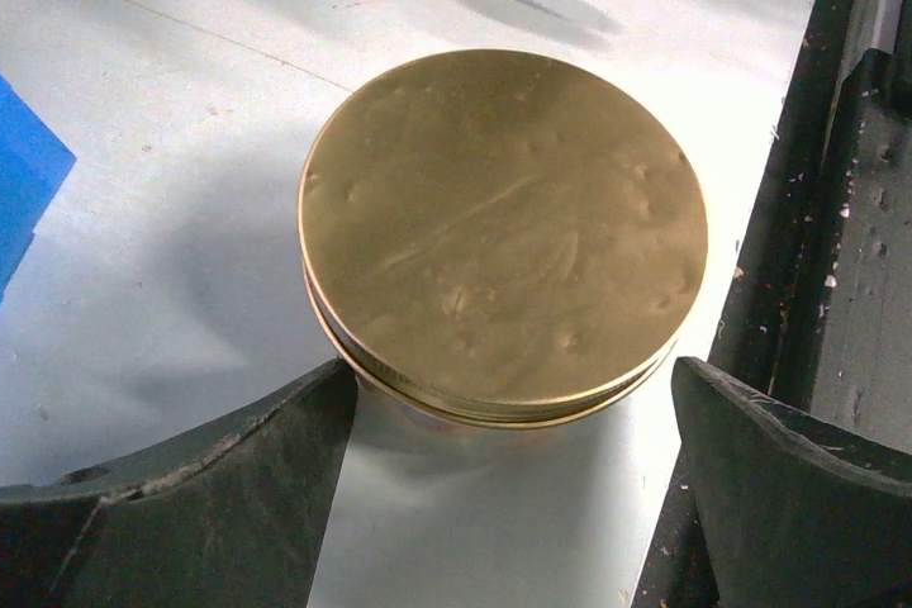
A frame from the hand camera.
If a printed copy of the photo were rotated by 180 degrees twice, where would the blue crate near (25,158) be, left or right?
left
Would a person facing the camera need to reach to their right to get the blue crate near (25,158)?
yes
